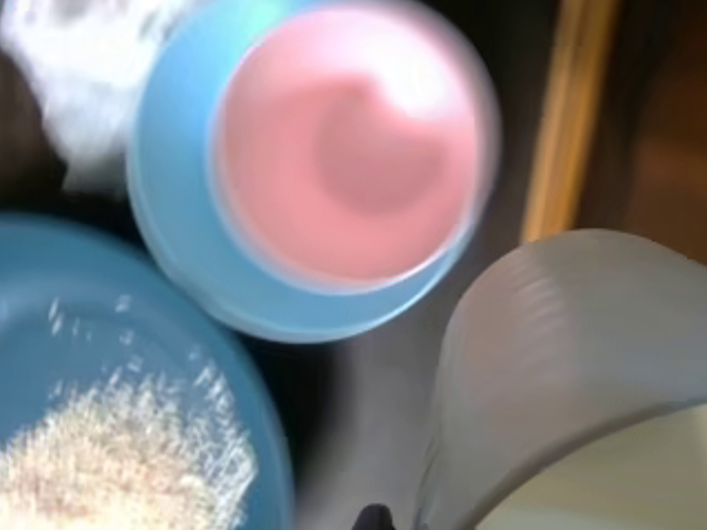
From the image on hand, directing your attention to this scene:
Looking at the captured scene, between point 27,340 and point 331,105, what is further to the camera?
point 27,340

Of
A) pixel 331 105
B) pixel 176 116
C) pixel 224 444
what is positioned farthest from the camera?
pixel 224 444

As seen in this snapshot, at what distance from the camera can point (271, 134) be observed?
0.218 m

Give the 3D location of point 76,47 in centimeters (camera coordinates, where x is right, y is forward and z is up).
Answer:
(-10.2, 27.7, 8.0)

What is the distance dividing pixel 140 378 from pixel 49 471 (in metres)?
0.061

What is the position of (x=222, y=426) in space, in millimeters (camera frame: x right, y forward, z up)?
(-55, 308, -69)

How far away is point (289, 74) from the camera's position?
21.0 centimetres

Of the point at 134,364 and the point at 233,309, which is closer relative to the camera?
the point at 233,309

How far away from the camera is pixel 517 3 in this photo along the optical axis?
0.268m

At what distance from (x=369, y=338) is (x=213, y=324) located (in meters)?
0.068

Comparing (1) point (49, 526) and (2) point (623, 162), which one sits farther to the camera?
(1) point (49, 526)

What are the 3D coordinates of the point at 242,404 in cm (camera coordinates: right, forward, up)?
(-4.6, 30.5, -5.9)

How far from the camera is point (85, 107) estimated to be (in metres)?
0.286

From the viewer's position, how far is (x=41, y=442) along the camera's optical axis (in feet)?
1.056

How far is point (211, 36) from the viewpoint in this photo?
0.241 metres

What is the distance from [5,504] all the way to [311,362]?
15.7 cm

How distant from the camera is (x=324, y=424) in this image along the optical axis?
0.304 meters

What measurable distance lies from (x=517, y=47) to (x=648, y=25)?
1.90 inches

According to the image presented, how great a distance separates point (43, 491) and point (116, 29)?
199 mm

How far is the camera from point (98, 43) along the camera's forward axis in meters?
0.275

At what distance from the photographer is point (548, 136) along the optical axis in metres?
0.270

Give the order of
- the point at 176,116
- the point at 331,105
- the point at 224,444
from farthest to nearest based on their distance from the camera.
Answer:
1. the point at 224,444
2. the point at 331,105
3. the point at 176,116

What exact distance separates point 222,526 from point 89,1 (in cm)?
21.8
